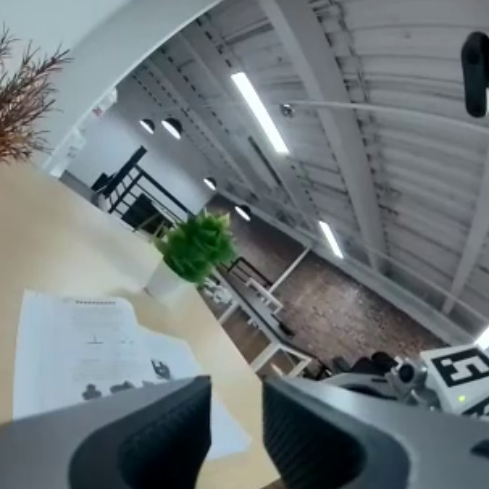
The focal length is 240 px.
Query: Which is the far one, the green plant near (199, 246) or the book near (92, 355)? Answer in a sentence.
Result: In terms of distance to the camera, between the green plant near (199, 246) and the book near (92, 355) the larger belongs to the green plant.
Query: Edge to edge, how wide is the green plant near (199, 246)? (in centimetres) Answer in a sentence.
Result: The width of the green plant near (199, 246) is 20 cm.
